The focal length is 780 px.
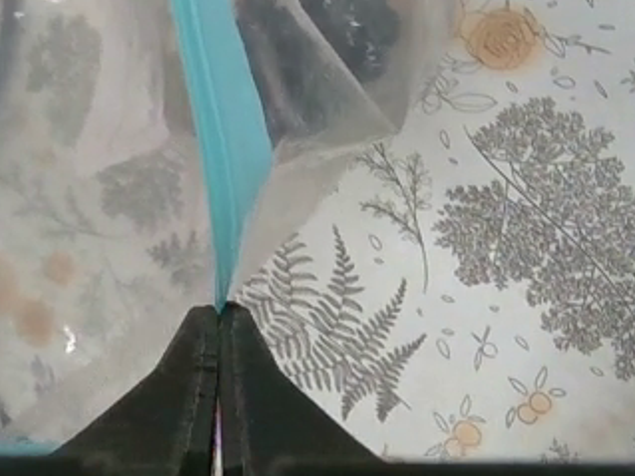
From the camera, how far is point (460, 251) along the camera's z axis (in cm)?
37.5

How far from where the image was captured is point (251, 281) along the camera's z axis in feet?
1.35

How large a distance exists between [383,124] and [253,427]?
1.000ft

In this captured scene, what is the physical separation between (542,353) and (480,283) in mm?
41

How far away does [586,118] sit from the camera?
0.35 meters

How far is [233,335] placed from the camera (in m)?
0.12

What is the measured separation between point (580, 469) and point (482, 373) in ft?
1.14

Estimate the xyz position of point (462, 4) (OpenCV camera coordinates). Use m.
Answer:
(0.066, -0.108, 0.368)

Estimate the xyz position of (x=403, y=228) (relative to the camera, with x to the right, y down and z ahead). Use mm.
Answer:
(40, -5, 383)

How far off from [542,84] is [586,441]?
6.26 inches

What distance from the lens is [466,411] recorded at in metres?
0.38

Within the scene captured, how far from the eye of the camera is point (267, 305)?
40.9 centimetres

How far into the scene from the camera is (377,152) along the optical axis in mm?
386

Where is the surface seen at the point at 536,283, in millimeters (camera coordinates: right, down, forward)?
(97, 20, 365)

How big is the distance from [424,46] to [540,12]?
0.05m

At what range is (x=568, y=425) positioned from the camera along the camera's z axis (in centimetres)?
36.4

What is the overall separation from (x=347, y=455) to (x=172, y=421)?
0.02m

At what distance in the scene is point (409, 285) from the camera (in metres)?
0.38
